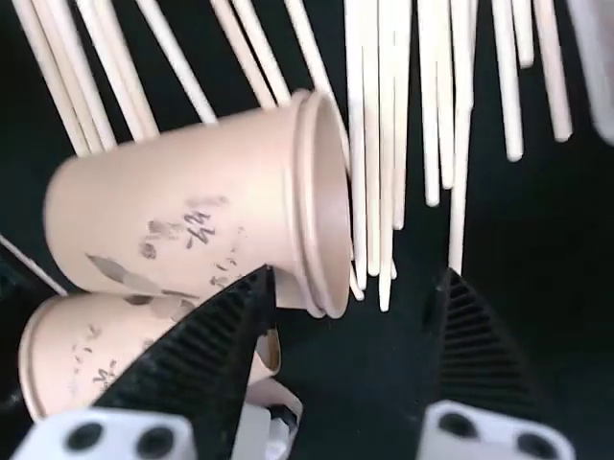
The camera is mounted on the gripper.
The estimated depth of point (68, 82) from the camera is 0.170 m.
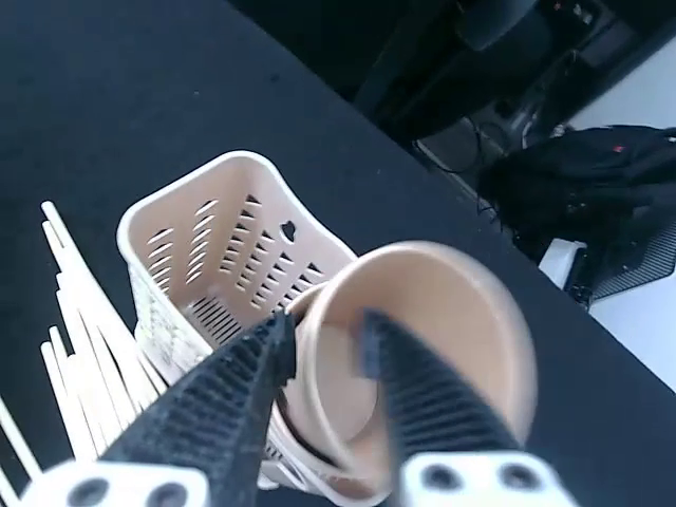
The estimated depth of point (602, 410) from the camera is 0.429 m.
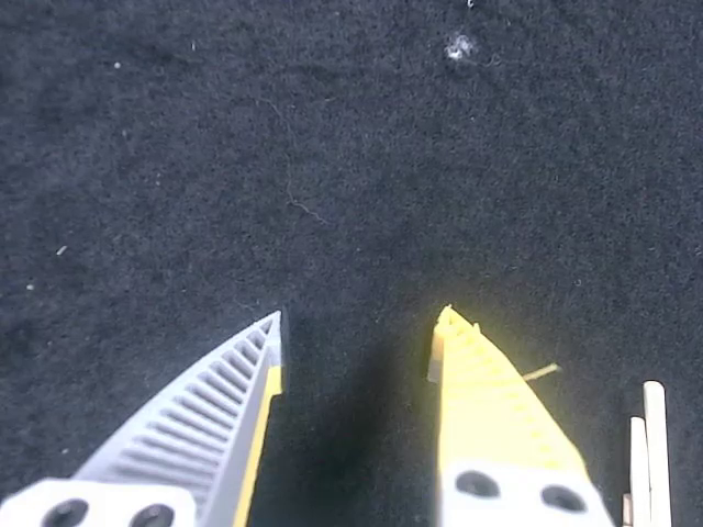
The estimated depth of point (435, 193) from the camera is 0.157 m.
